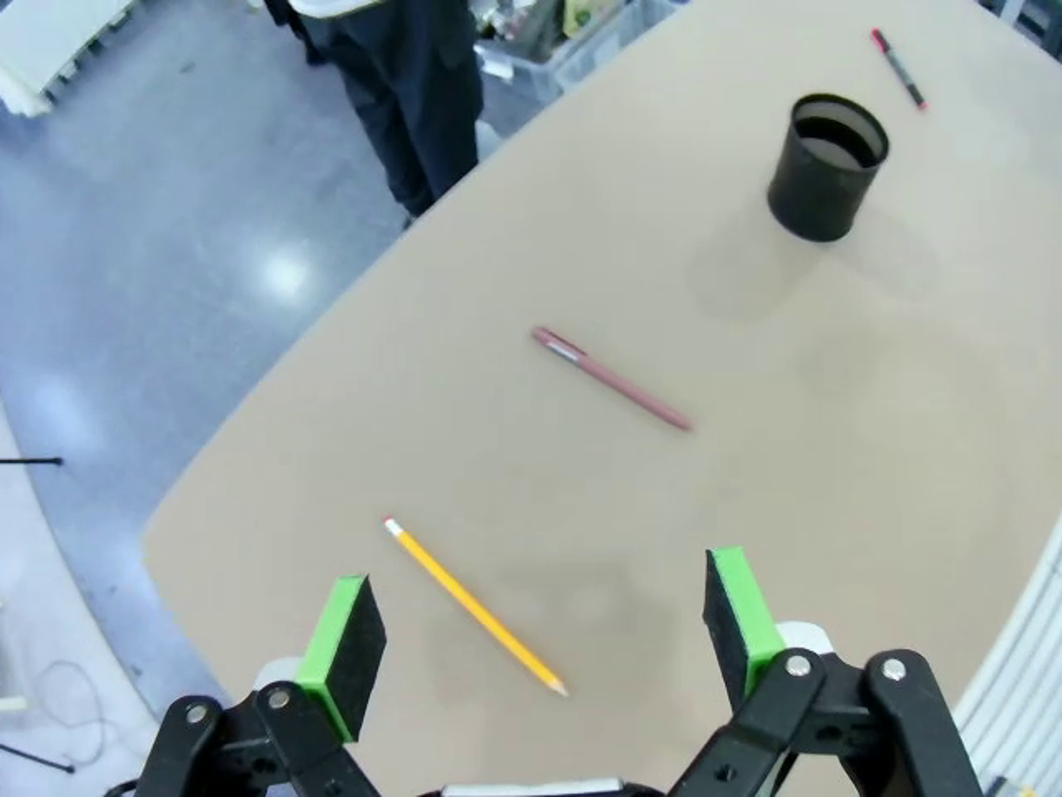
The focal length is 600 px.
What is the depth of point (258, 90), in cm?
195.7
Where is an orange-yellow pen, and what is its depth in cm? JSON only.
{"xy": [473, 605], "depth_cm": 40.6}
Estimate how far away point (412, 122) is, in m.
1.125
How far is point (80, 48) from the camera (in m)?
2.248
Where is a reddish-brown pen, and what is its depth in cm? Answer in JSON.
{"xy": [611, 376], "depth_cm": 44.7}
